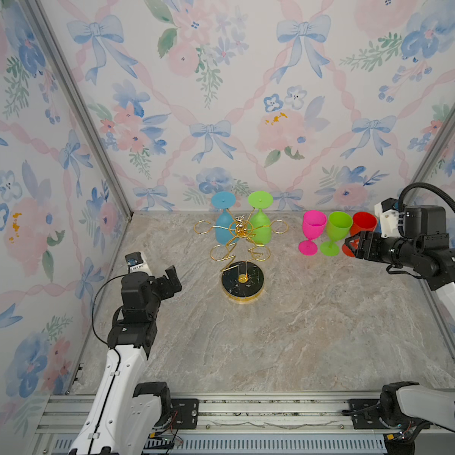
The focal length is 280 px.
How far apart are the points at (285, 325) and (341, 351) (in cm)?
18.5
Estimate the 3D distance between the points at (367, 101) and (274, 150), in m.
0.338
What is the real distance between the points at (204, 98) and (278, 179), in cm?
41.5
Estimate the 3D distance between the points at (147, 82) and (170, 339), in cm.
79.3
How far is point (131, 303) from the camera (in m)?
0.593
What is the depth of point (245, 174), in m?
1.126
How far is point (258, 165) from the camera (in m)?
1.092
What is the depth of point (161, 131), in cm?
98.3
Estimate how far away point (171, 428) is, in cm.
73.0
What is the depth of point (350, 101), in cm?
90.6
